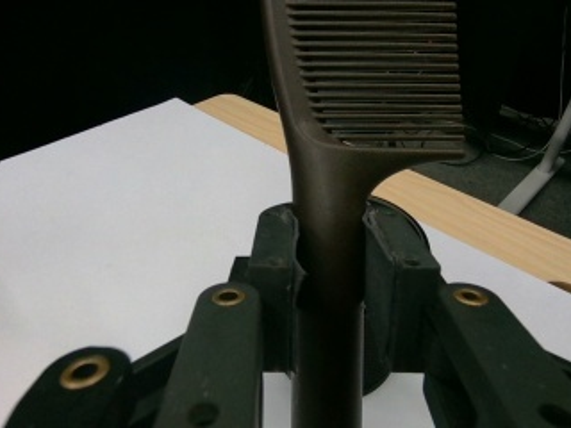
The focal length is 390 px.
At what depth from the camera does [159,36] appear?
1.191 m

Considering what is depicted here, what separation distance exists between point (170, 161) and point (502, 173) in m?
1.465

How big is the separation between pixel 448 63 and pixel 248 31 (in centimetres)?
145.1

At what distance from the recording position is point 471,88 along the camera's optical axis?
5.008ft

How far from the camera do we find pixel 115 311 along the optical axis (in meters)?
0.300

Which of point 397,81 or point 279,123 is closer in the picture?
point 397,81

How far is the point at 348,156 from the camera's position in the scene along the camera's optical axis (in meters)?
0.095

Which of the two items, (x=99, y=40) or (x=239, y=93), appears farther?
(x=239, y=93)

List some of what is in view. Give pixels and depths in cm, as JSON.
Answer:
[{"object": "brown comb", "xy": [338, 168], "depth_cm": 9.5}]

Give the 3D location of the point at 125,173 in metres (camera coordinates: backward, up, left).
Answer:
(-0.443, 0.046, 0.180)

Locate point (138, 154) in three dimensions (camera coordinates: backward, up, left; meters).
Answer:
(-0.473, 0.072, 0.177)

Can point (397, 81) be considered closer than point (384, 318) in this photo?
No

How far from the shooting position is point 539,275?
1.089ft

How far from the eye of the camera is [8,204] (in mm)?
406

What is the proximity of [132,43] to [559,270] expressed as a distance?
3.889 ft

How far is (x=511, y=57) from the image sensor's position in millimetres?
1343

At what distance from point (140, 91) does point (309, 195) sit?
1265 mm

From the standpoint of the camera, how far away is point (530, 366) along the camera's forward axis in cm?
5.3
